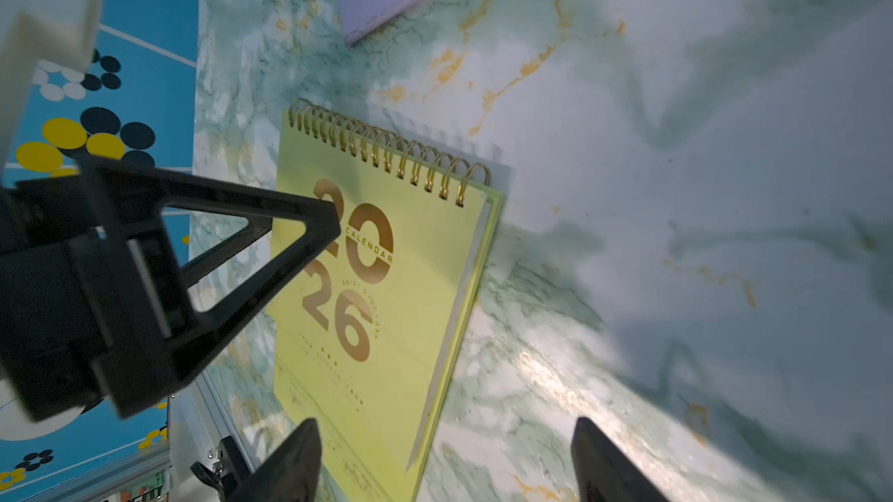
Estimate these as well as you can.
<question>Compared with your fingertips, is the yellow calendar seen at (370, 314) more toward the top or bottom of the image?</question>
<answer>top</answer>
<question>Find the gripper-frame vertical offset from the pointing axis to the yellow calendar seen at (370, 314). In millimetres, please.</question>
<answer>26 down</answer>
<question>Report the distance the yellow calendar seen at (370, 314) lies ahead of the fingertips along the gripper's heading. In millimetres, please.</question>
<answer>88</answer>
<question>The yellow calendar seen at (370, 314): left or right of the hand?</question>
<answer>left</answer>
